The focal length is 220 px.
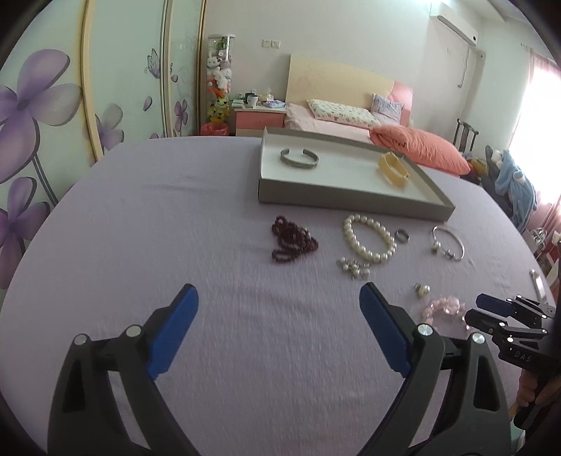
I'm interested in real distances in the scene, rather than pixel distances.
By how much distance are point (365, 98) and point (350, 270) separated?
2.377 m

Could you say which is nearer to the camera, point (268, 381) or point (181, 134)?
point (268, 381)

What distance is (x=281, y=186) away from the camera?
0.815 feet

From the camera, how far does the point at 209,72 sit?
1.504 meters

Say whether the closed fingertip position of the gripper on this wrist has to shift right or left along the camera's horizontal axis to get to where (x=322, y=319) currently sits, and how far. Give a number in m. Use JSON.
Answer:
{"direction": "right", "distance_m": 0.036}

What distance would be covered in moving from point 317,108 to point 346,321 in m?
1.908

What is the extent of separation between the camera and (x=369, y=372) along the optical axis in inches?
5.21

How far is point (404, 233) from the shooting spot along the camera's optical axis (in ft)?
0.846

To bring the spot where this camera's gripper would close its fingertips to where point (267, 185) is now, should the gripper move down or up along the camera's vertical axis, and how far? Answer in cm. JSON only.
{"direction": "up", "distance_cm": 8.6}

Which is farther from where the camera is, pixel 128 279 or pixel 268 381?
pixel 128 279

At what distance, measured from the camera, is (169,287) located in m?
0.167

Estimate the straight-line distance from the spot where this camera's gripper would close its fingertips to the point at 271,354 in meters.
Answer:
0.059

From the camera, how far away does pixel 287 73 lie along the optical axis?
5.700 ft

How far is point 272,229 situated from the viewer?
0.759ft

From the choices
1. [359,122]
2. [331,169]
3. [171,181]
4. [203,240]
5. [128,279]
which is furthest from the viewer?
[359,122]

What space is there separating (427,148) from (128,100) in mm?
1738

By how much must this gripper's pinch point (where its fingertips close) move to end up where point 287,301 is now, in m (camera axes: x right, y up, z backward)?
(0.007, -0.026, -0.045)

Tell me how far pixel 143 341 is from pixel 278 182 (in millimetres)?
212

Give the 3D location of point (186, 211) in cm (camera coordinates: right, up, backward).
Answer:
(-11.1, 2.1, -23.9)

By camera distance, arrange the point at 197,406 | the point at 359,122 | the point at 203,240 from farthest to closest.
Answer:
the point at 359,122
the point at 203,240
the point at 197,406

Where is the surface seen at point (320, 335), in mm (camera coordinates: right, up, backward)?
(33, -85, -155)

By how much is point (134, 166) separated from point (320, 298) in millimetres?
365

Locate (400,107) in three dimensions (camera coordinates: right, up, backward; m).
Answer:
(1.363, 1.369, -1.869)

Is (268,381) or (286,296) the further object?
(286,296)

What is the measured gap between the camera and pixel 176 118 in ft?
4.449

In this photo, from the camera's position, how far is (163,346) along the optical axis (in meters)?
0.066

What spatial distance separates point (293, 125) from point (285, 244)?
157.6cm
